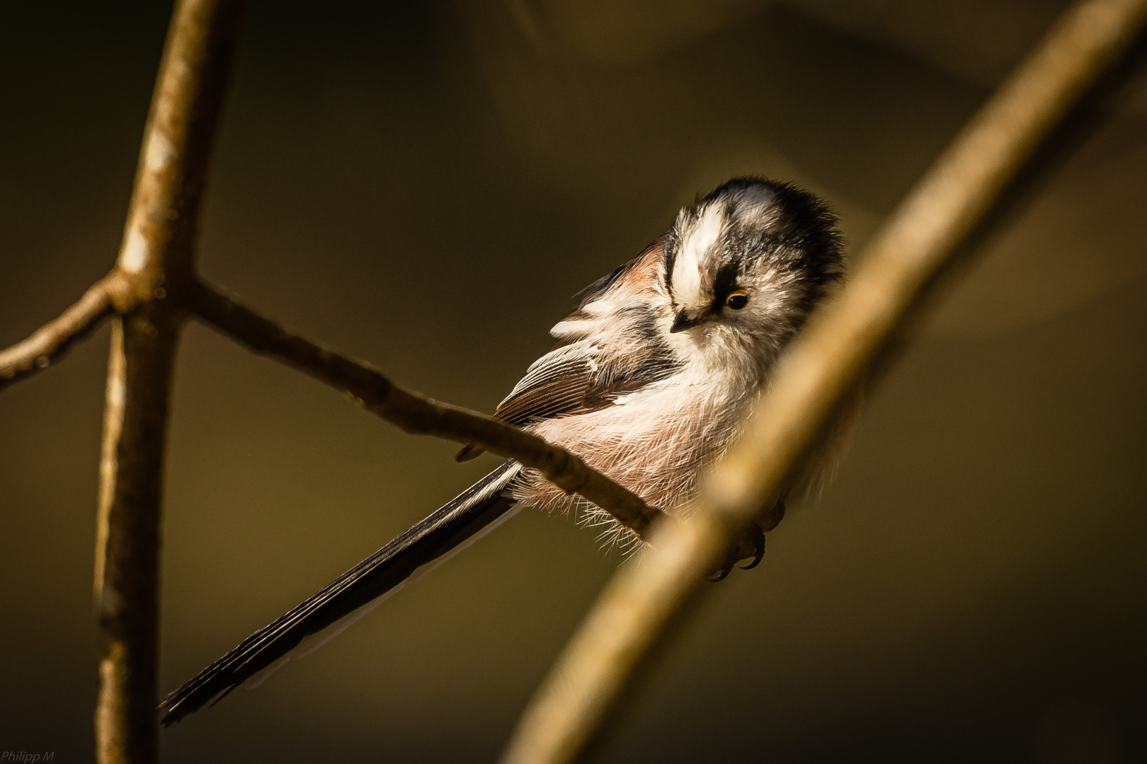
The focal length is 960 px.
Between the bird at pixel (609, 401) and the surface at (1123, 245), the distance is 13.4 centimetres.
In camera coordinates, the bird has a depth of 16.2 centimetres.
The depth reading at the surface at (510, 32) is 22.2 centimetres.
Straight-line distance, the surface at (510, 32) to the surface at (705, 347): 11.2 centimetres.
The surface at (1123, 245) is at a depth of 21.5 centimetres.
